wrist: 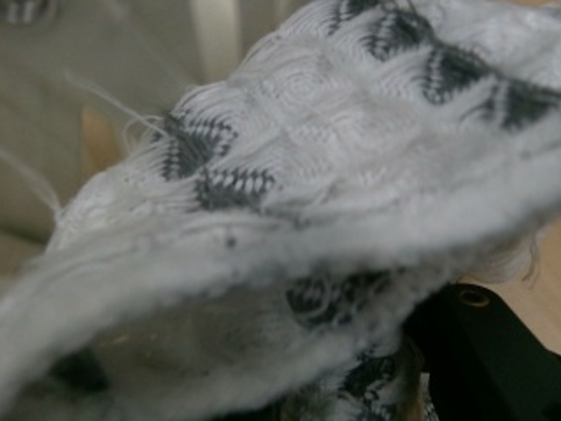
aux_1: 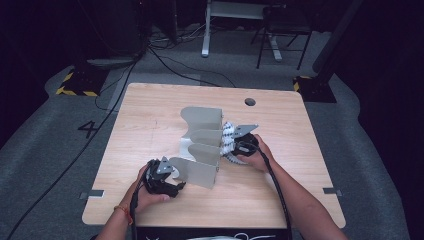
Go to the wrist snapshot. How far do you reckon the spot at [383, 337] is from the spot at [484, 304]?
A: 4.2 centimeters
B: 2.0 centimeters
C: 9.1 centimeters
B

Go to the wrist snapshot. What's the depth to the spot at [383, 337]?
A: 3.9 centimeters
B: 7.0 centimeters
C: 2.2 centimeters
B

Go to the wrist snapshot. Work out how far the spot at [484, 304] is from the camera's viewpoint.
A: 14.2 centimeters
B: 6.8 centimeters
B

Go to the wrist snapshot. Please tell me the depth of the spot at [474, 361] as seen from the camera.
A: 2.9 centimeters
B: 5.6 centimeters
B

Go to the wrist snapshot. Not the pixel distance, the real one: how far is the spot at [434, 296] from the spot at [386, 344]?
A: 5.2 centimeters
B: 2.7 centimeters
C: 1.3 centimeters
C

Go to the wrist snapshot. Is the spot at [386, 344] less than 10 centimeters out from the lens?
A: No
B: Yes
B

